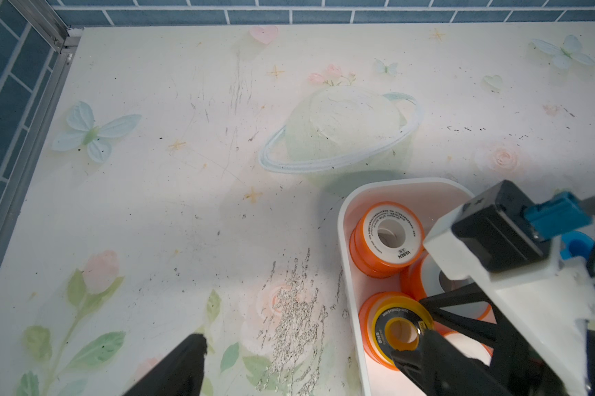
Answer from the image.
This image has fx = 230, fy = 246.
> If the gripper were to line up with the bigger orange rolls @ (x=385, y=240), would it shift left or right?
right
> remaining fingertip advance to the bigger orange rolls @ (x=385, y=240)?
about 16.3 cm
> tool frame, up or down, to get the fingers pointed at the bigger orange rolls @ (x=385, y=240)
down
